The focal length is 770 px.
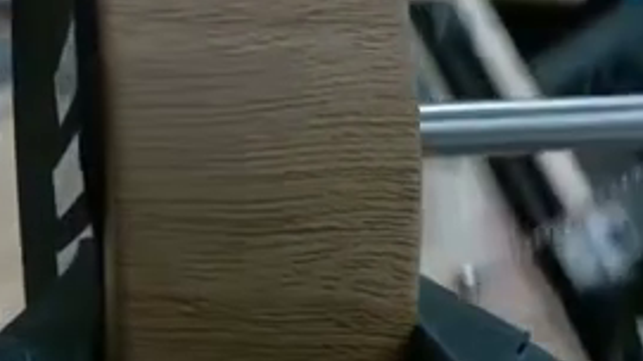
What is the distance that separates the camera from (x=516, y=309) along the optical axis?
79.4 cm

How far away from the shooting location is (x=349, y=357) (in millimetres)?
82

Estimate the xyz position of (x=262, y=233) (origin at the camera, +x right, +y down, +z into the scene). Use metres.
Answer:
(-0.006, 0.005, 0.079)

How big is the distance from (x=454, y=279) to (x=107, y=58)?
0.70 metres

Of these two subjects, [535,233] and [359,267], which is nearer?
[359,267]

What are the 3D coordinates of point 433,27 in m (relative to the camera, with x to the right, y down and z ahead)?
(0.125, -0.178, 0.925)

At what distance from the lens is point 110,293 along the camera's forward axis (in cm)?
7.6

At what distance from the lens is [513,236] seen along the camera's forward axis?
0.85 meters

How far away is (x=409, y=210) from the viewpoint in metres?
0.08

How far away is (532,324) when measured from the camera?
80.2 centimetres

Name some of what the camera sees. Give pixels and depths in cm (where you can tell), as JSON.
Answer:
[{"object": "stem", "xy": [580, 124]}, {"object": "disc", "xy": [231, 122], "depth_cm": 7.9}]

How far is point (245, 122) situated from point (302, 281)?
1.7cm

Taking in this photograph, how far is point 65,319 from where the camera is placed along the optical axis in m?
0.08

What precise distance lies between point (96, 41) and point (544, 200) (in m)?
0.87

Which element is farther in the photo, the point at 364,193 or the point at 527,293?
the point at 527,293

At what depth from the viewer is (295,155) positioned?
0.08 meters
